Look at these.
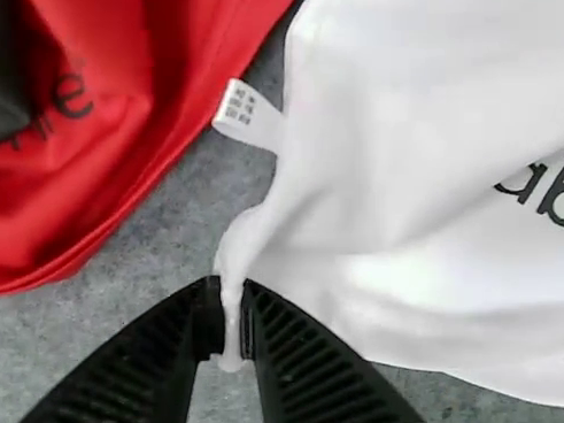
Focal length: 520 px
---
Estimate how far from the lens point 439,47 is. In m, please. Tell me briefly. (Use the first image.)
About 0.140 meters.
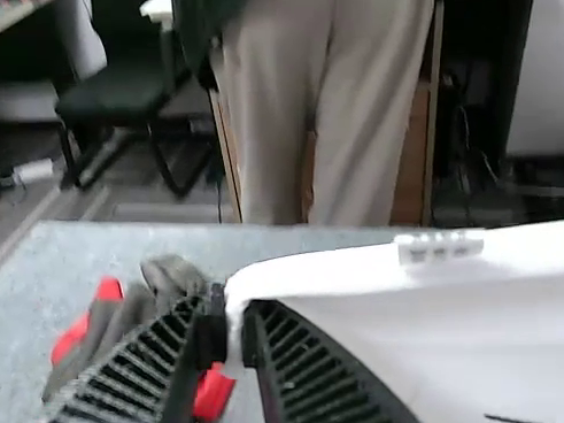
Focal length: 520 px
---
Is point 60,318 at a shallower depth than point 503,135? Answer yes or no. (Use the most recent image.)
Yes
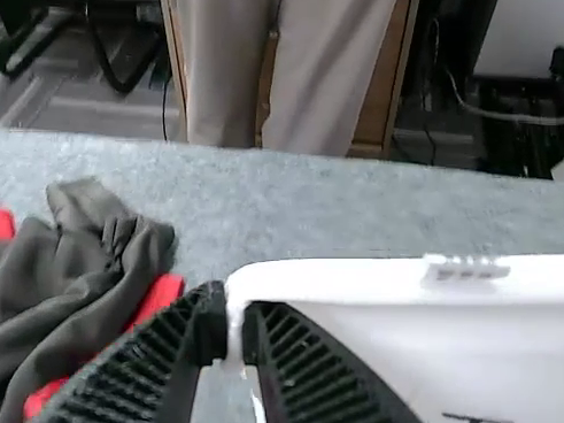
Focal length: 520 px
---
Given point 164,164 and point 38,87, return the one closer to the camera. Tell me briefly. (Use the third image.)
Point 164,164, it seems.
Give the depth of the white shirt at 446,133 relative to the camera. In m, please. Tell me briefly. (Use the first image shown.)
The camera is 0.145 meters from the white shirt at 446,133.
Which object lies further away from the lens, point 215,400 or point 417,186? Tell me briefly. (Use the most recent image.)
The more distant is point 417,186.
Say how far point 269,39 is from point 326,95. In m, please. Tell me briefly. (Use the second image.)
That's roughly 0.142 meters.
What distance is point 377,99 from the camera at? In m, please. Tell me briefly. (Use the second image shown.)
Maybe 0.852 meters.
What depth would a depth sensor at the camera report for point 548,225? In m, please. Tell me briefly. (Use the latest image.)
Point 548,225 sits about 0.425 meters away.
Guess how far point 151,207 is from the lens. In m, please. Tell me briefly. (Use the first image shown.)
0.164 meters.
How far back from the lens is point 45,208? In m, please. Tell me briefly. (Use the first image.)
The camera is 0.154 meters from point 45,208.
